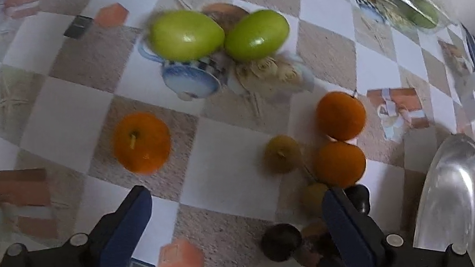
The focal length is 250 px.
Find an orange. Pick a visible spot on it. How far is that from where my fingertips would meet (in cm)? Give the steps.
Where the fingertips would meet: at (234, 184), depth ~ 13.1 cm
Orange: at (142, 142), depth ~ 13.1 cm
Forward = object depth - fingertip depth = 13.1 - 13.1 = 0.0 cm
Right of the fingertips ~ -5.1 cm
Down from the fingertips ~ -2.2 cm
Total distance = sqrt(forward**2 + right**2 + down**2) = sqrt(0.0**2 + (-5.1)**2 + (-2.2)**2) = 5.6 cm
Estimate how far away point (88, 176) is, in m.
0.143
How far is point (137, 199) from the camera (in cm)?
9.7
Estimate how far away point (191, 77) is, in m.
0.181
